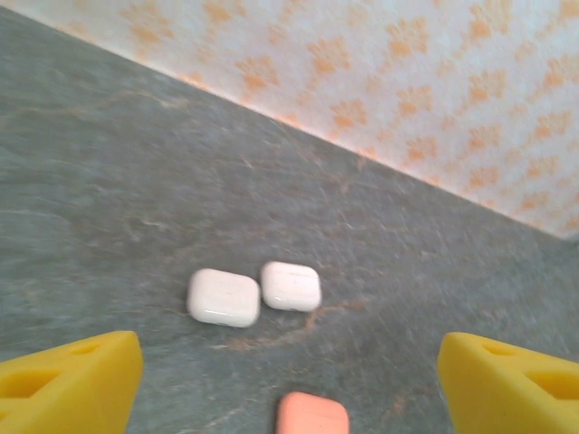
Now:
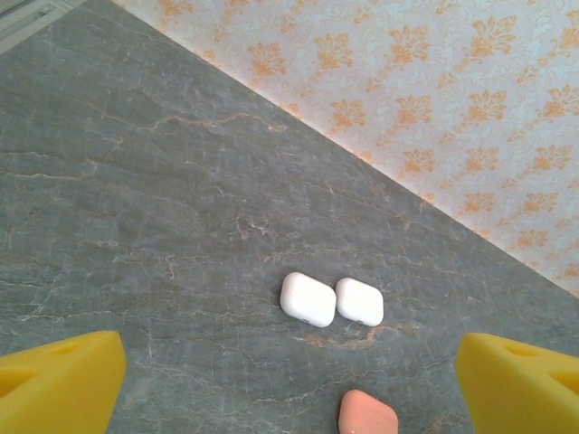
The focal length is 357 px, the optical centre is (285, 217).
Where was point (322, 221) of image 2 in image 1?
[239, 201]
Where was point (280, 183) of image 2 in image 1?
[181, 166]
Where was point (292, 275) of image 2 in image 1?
[199, 273]
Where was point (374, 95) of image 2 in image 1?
[281, 46]
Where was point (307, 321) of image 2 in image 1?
[225, 324]
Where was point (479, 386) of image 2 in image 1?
on the gripper
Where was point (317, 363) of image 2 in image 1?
[245, 371]
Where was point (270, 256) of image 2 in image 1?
[172, 255]
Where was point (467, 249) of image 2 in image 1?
[416, 200]
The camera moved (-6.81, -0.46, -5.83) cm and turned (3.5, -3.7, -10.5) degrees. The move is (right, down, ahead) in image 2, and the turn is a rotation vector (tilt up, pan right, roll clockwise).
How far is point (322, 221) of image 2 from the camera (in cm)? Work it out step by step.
In image 1: (239, 201)
Lens distortion: small
Without the rotation = (239, 201) rotated by (-3.5, 3.7, 10.5) degrees = (264, 217)
Disparity in x = 264 − 322 = -58 px
Pixels from centre = 264 − 285 = -21 px
Depth = (focal length × move right − pixels from centre × move ahead) ÷ disparity = (357 × (-6.81) − (-21) × (-5.83)) ÷ (-58) = (-2431.17 − 122.43) ÷ (-58) = -2553.6 ÷ (-58) = 44.0 cm
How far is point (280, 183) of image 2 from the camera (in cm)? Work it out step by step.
In image 1: (181, 166)
Lens distortion: small
Without the rotation = (181, 166) rotated by (-3.5, 3.7, 10.5) degrees = (215, 173)
Disparity in x = 215 − 280 = -65 px
Pixels from centre = 215 − 285 = -70 px
Depth = (focal length × move right − pixels from centre × move ahead) ÷ disparity = (357 × (-6.81) − (-70) × (-5.83)) ÷ (-65) = (-2431.17 − 408.1) ÷ (-65) = -2839.27 ÷ (-65) = 43.7 cm
